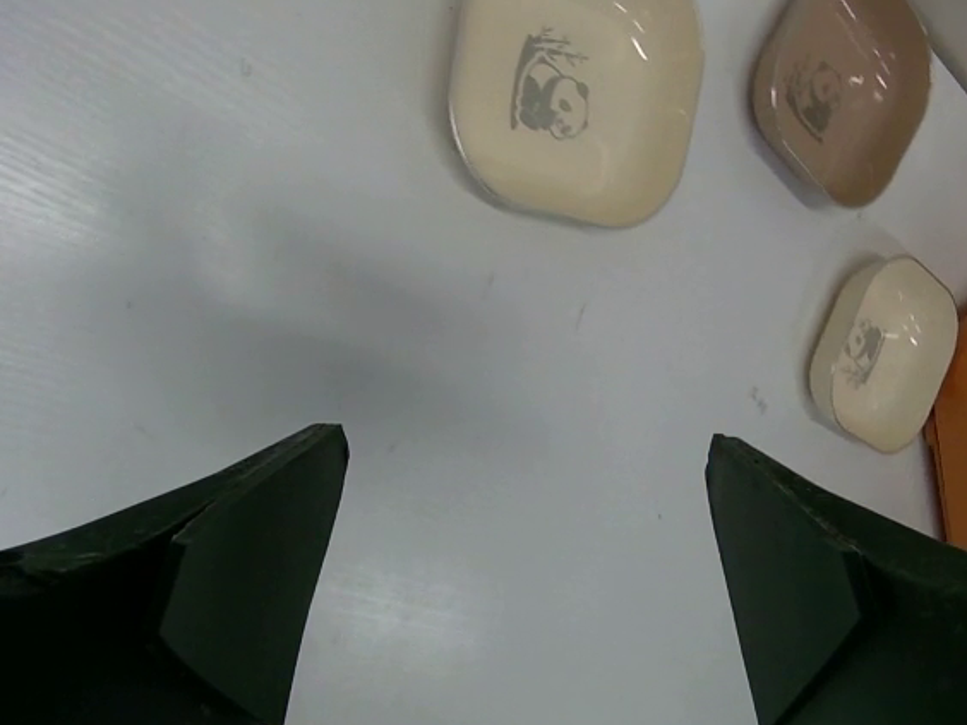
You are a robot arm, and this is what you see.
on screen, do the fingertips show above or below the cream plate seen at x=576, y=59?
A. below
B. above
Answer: A
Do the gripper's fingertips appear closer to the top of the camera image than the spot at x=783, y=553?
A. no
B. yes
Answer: B
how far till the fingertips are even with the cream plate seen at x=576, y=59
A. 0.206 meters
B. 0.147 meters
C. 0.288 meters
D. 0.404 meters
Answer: C
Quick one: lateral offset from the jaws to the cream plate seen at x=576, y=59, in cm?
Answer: Right: 1.9 centimeters.
